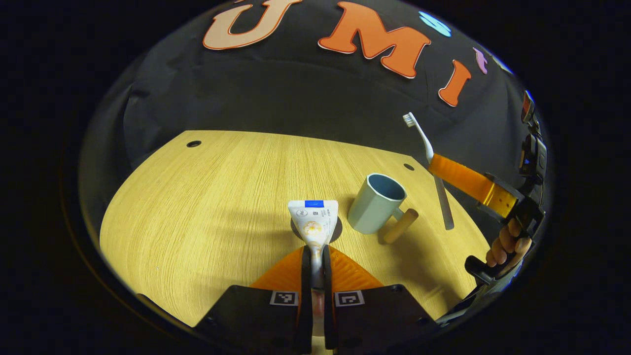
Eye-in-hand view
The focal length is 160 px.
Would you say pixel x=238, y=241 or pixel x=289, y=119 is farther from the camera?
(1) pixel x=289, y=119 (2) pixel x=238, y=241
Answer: (1) pixel x=289, y=119
